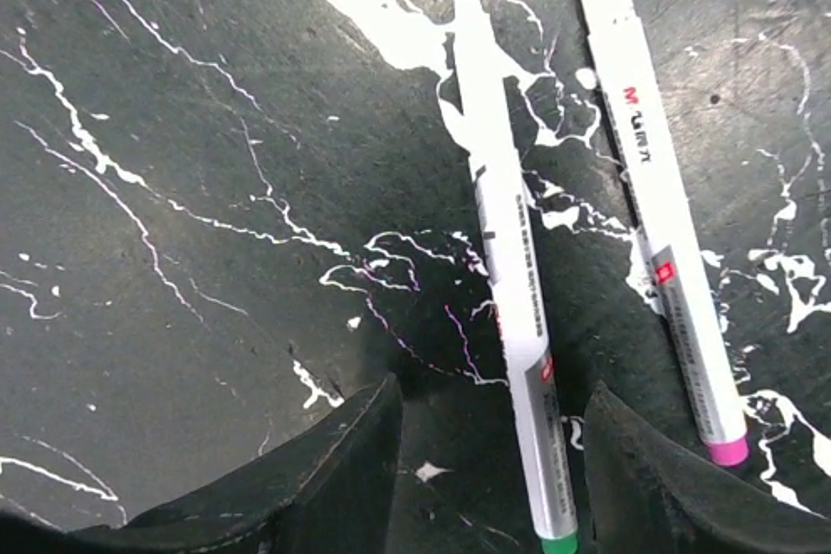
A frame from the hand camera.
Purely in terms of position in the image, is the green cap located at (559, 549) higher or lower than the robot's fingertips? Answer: lower
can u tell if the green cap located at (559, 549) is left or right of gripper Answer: right
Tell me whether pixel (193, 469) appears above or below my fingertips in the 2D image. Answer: below
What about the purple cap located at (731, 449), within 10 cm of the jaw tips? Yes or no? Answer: yes
